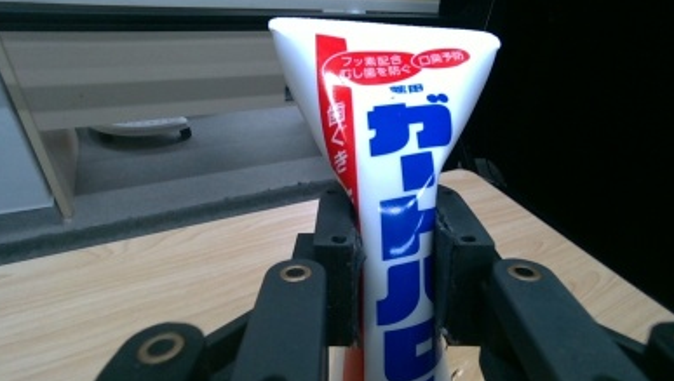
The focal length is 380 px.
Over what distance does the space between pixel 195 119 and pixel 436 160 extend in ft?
7.127

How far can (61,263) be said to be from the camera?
374mm

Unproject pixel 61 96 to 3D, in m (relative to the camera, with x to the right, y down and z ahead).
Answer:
(-0.828, -0.283, 1.154)

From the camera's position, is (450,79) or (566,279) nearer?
(450,79)

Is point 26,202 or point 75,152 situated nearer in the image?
point 26,202

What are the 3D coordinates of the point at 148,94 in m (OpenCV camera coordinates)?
(-0.617, -0.315, 1.255)

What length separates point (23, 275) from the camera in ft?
1.180

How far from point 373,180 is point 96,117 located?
140.2 cm

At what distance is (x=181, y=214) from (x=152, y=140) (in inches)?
25.31

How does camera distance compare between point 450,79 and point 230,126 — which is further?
point 230,126

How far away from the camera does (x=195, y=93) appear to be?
4.316 ft

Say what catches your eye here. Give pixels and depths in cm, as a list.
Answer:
- tube (399, 220): 8.8 cm

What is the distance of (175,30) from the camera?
0.904 meters

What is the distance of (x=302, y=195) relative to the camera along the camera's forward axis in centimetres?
155.6

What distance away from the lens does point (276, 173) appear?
1685 mm

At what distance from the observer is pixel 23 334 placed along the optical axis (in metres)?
0.311

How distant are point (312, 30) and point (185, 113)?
1376 mm

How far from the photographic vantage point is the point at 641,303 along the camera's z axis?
1.256 ft
